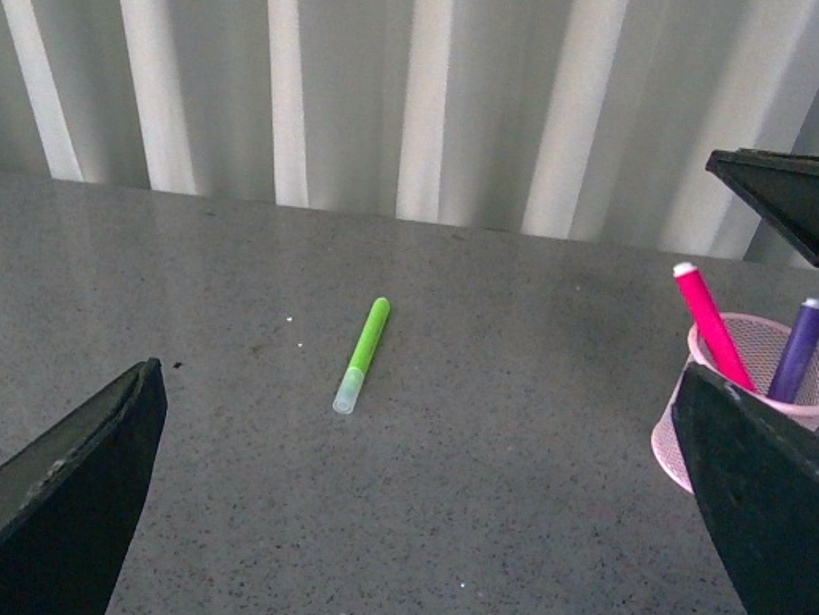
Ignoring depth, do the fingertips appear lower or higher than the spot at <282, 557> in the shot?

higher

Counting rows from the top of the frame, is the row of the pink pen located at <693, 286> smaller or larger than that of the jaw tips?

smaller

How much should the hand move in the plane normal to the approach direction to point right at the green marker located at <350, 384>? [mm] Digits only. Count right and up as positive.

-13, -255

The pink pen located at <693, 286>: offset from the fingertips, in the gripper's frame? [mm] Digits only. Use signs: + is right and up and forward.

176, -118, 213

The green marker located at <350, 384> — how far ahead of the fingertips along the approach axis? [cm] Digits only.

28.9

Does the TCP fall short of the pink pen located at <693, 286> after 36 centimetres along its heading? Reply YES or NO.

NO

